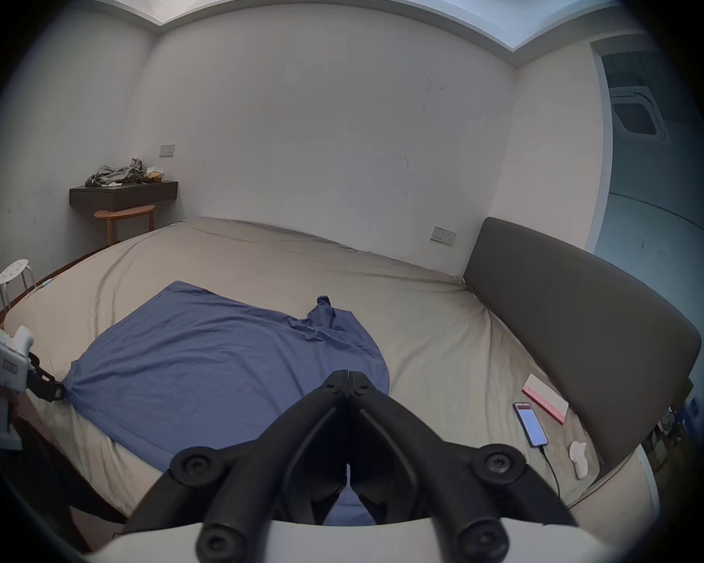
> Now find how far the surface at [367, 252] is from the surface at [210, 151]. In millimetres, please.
1350
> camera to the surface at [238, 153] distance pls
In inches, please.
46.6
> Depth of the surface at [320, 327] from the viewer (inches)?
23.0
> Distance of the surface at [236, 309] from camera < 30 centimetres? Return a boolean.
false
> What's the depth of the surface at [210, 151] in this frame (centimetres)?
116.1
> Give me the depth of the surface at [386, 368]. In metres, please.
0.517
